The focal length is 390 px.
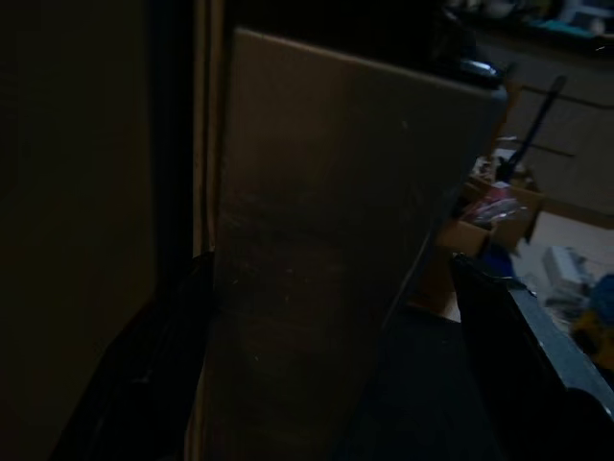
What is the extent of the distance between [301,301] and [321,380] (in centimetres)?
2.8

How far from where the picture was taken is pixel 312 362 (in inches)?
4.11

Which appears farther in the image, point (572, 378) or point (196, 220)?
point (196, 220)

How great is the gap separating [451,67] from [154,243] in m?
0.081

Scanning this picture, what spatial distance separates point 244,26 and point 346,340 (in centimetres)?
7.4

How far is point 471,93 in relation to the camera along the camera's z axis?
6.7 centimetres

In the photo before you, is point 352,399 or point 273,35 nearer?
point 273,35

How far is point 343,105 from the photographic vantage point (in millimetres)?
69

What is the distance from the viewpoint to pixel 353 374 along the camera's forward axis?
4.14 inches

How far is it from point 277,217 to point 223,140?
0.019m

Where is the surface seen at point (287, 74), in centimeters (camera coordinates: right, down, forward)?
(-0.4, -2.7, 6.7)

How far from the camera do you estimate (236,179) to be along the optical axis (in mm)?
78

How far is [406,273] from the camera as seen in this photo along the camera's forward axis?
0.087 m

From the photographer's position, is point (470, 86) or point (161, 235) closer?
point (470, 86)

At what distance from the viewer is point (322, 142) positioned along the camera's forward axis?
2.87 inches

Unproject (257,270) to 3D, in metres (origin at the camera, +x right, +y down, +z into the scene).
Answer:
(-0.012, 0.009, 0.090)

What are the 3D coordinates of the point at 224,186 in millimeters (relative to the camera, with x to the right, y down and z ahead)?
(-17, -9, 80)

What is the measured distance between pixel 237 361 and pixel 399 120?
7.6 centimetres

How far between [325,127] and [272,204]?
1.9 centimetres

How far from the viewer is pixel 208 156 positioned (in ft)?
0.286

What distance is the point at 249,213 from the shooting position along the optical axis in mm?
82
